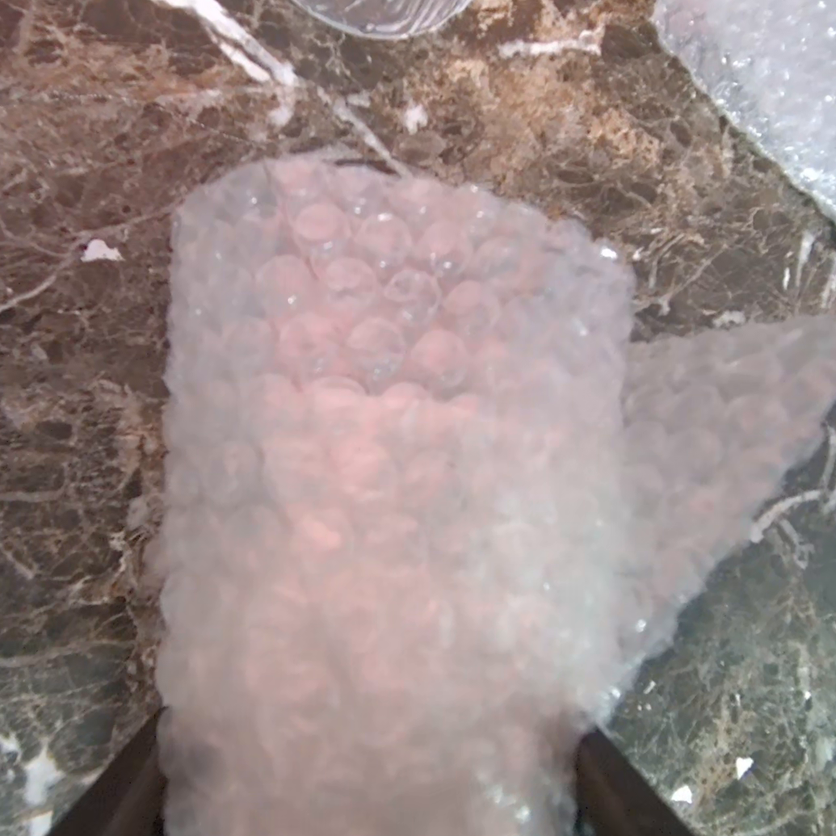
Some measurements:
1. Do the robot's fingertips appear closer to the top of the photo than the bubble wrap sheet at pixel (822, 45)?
No.
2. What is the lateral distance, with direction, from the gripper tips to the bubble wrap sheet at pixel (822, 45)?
Looks like 18.0 cm to the right.
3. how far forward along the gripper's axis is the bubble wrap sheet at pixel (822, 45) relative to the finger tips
Roughly 19.0 cm ahead of the tips.
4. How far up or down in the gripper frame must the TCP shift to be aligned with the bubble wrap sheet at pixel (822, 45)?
You need 11.7 cm up.
